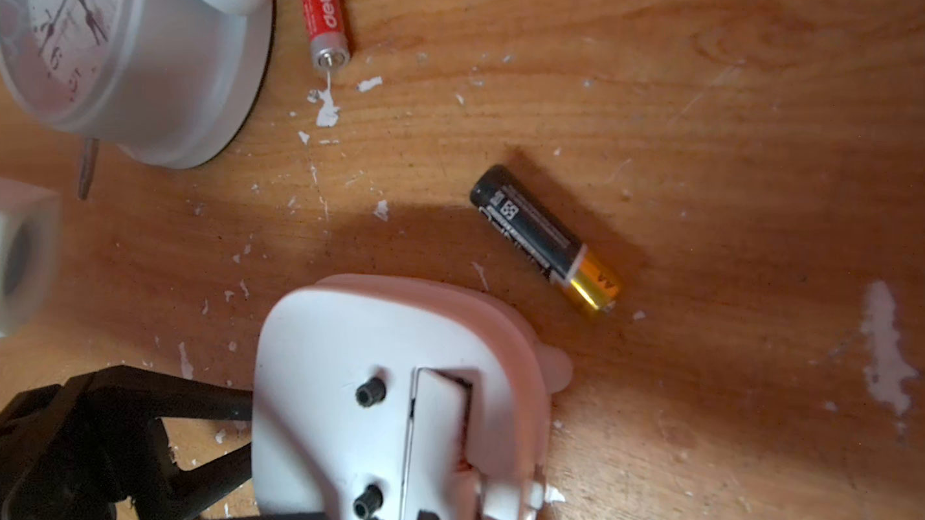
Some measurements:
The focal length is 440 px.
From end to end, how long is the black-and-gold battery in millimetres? Roughly 49 millimetres
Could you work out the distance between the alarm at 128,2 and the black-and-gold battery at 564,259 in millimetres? Roughly 154 millimetres
